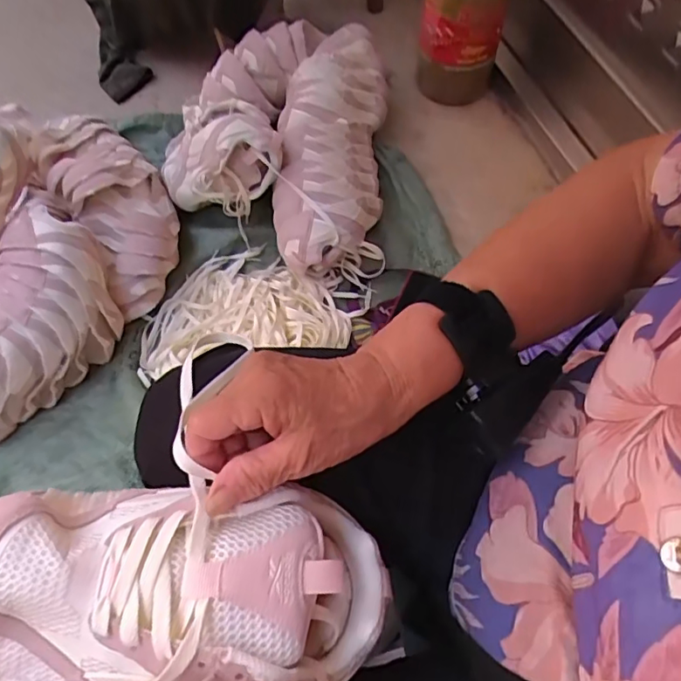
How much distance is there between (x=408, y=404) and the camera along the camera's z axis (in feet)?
0.960

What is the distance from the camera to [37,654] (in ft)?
0.880

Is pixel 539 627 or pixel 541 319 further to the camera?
pixel 541 319

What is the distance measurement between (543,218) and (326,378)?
149 mm

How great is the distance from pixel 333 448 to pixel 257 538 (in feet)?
0.195

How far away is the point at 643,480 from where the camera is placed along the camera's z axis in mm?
224

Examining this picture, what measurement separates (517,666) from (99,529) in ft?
0.741

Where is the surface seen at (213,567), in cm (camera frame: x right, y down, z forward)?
(-6.1, 11.0, 26.6)

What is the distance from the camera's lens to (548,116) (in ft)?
3.854

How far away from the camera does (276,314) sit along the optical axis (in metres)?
0.875

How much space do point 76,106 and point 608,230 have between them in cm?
112.8

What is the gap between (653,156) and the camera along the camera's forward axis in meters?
0.292

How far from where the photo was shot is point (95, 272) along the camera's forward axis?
2.579 ft

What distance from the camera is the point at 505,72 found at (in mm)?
1244

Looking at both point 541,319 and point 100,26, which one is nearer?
point 541,319

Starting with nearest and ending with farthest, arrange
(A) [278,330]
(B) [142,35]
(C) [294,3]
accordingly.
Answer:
(A) [278,330]
(B) [142,35]
(C) [294,3]

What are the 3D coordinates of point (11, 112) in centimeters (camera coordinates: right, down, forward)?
(-52.4, -36.4, 87.7)

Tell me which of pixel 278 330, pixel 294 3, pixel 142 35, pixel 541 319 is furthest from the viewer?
pixel 294 3

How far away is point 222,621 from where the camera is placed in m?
0.259

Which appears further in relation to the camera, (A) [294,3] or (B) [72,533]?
(A) [294,3]

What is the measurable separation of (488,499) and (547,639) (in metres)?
0.082

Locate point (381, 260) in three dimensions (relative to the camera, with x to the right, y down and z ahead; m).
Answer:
(0.070, -0.136, 0.934)

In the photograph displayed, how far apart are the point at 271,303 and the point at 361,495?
571 mm
